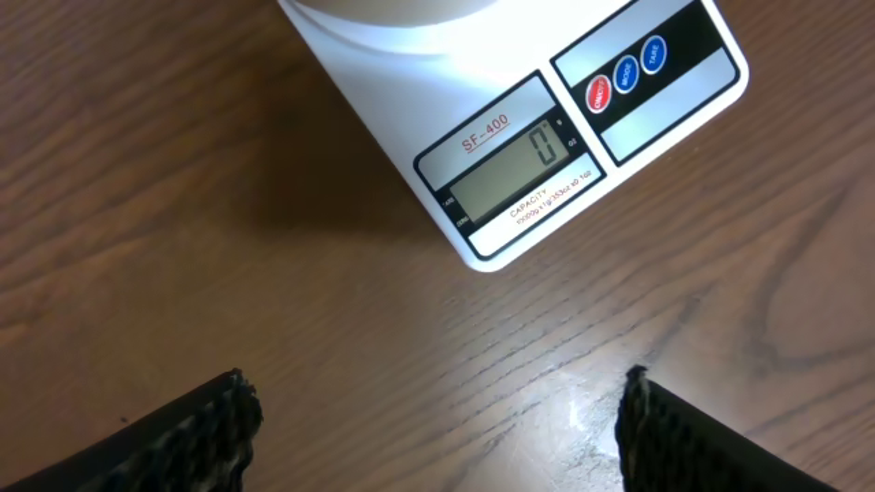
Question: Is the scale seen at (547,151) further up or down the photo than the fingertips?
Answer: up

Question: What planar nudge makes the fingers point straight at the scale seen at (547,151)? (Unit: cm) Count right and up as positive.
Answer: (4.7, 2.4)

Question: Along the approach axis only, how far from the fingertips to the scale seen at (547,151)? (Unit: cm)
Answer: 12.2

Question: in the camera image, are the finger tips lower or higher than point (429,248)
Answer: lower

